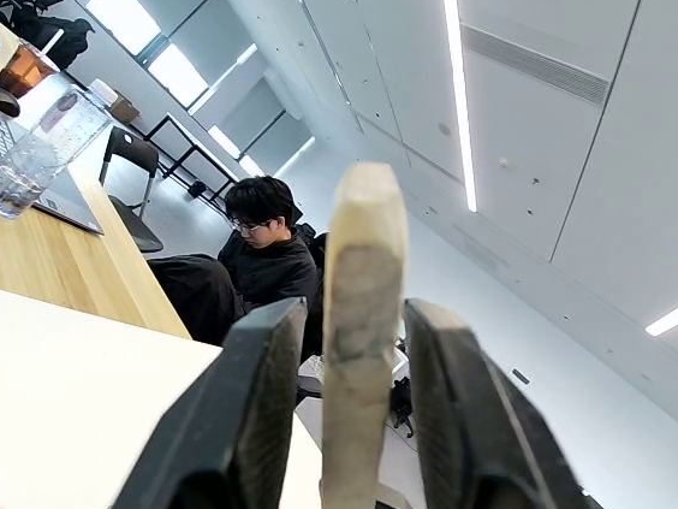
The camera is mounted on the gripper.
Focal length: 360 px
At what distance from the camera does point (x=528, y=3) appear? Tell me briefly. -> In this image, the depth of point (x=528, y=3) is roughly 184.7 cm.
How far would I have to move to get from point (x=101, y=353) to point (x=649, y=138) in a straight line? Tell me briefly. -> A straight line from point (x=101, y=353) to point (x=649, y=138) would be 239.4 cm long.
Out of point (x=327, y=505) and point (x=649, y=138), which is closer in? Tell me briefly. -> Between point (x=327, y=505) and point (x=649, y=138), the one more in the foreground is point (x=327, y=505).
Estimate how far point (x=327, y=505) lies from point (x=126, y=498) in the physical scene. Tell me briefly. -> The distance separating point (x=126, y=498) and point (x=327, y=505) is roughly 5.5 cm.
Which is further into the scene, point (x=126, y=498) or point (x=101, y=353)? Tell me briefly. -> Of the pair point (x=126, y=498) and point (x=101, y=353), the one farther out is point (x=101, y=353).
